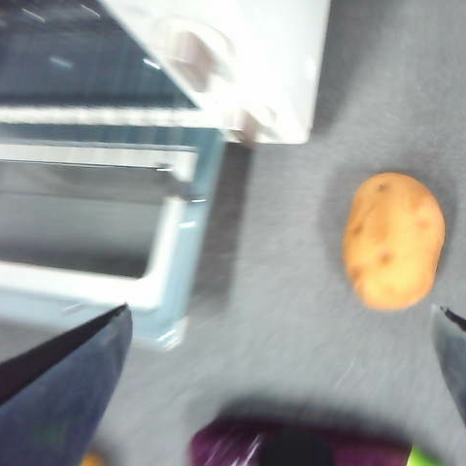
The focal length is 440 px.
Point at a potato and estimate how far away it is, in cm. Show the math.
Position in the image: (393, 240)
Edge pixels: (376, 308), (409, 176)
Apparent span = √((409 − 376)² + (308 − 176)²) = 136 px
Physical span ≈ 9.1 cm
Distance from the camera = focal length × physical span / apparent span = 440 × 9.1 / 136 = 29.4 cm
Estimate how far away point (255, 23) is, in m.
0.21
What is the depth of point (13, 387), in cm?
8.1
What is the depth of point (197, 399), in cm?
33.5
